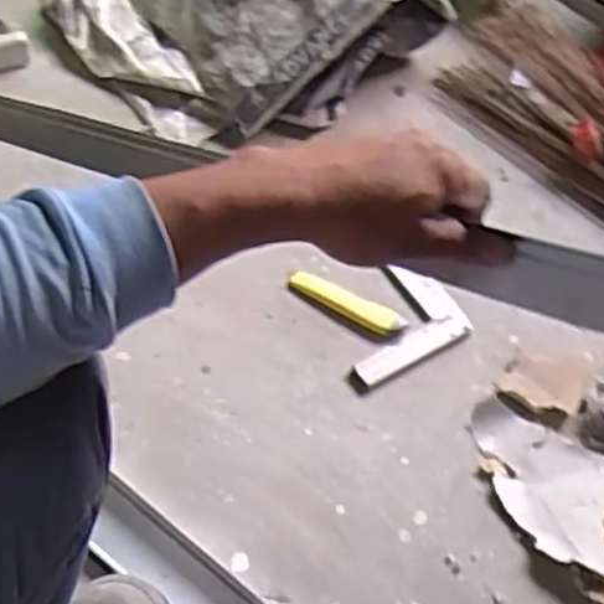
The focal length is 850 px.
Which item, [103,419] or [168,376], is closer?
[103,419]

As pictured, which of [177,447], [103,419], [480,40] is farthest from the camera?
[480,40]

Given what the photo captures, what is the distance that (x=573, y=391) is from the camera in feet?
3.283

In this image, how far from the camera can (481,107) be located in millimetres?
1287

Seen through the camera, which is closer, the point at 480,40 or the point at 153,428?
the point at 153,428

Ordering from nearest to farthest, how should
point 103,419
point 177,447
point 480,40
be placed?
1. point 103,419
2. point 177,447
3. point 480,40

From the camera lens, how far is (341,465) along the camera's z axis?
0.934 m

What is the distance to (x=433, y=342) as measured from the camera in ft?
3.388

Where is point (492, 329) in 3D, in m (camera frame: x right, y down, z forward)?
(0.228, 0.037, 1.039)

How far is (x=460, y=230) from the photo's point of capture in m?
0.499

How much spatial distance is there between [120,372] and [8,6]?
64.1cm

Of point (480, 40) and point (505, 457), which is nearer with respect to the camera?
point (505, 457)

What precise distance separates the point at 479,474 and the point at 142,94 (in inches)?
26.96

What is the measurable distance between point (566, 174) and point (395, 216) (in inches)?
31.42

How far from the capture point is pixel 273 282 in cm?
106.1

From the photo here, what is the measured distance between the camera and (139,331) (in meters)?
0.992

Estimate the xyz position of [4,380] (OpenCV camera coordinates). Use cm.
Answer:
(-14.9, 4.0, 41.5)

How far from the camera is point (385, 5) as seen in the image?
1156mm

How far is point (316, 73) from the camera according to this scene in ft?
3.864

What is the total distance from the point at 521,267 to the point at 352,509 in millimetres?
477

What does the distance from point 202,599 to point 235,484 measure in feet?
0.436

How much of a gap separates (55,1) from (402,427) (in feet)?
2.608

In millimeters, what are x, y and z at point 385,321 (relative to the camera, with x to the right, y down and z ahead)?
(99, 28, 1036)
